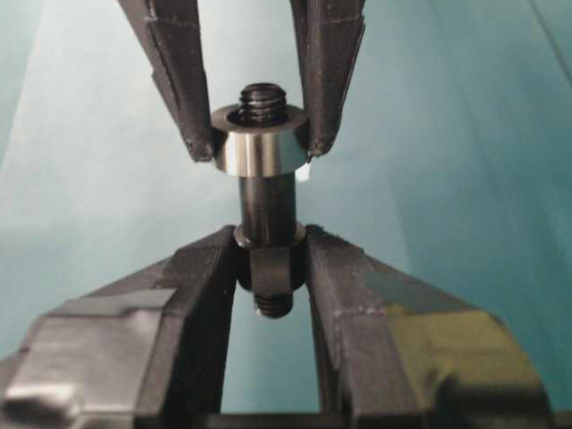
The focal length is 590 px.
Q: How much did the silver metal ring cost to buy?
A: Can't tell from the photo
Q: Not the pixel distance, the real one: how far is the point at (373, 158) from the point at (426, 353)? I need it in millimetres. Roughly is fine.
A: 222
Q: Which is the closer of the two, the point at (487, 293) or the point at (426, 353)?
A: point at (426, 353)
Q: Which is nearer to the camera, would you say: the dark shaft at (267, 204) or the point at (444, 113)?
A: dark shaft at (267, 204)
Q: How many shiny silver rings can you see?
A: Just one
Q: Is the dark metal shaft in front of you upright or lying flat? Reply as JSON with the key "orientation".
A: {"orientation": "upright"}
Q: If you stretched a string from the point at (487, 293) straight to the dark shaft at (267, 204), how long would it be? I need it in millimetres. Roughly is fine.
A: 135
